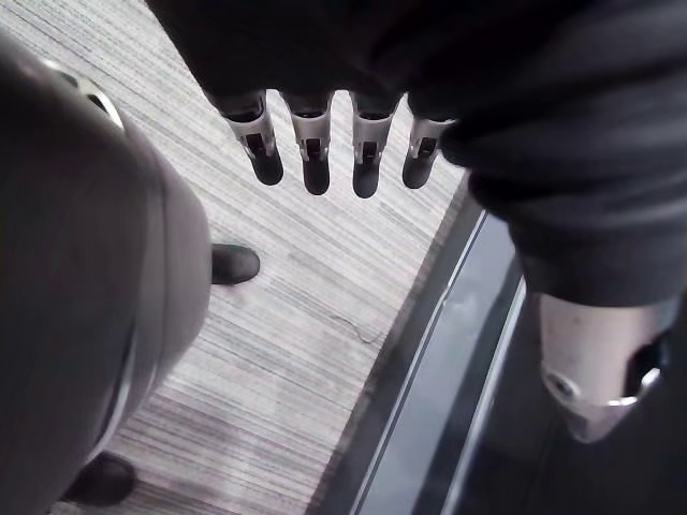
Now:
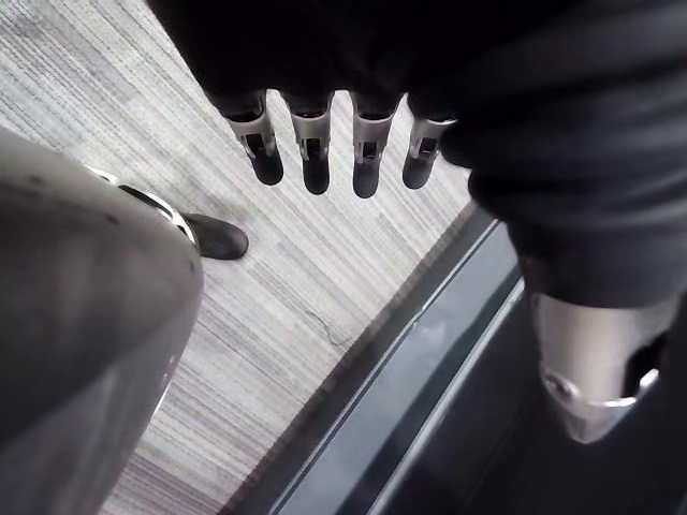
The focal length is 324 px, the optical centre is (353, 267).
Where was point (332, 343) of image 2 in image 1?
[364, 343]
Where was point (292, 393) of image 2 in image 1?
[336, 401]
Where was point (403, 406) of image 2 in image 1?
[452, 388]
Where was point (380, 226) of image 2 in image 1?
[384, 215]
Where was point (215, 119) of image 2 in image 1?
[199, 146]
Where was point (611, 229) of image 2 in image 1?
on the gripper
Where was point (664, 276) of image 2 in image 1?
on the gripper
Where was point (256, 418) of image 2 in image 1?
[306, 436]
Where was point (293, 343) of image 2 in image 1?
[326, 351]
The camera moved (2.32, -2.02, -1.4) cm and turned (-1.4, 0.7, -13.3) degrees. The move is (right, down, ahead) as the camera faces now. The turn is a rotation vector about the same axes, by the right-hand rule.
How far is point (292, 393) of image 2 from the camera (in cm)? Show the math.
In image 1: (336, 401)
Lens distortion: small
Corrected for the turn = (336, 401) rotated by (1.4, -0.7, 13.3) degrees = (303, 384)
Parallax in x = 303 − 292 = 11 px
Pixels from centre = 303 − 353 = -50 px
Depth = (focal length × move right − pixels from centre × move ahead) / parallax = (324 × 2.32 − (-50) × (-1.4)) / 11 = (751.68 − 70) / 11 = 681.68 / 11 = 62.0 cm
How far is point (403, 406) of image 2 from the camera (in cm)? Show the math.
In image 1: (452, 388)
Lens distortion: small
Corrected for the turn = (452, 388) rotated by (1.4, -0.7, 13.3) degrees = (418, 398)
Parallax in x = 418 − 403 = 15 px
Pixels from centre = 418 − 353 = 65 px
Depth = (focal length × move right − pixels from centre × move ahead) / parallax = (324 × 2.32 − 65 × (-1.4)) / 15 = (751.68 − (-91)) / 15 = 842.68 / 15 = 56.2 cm
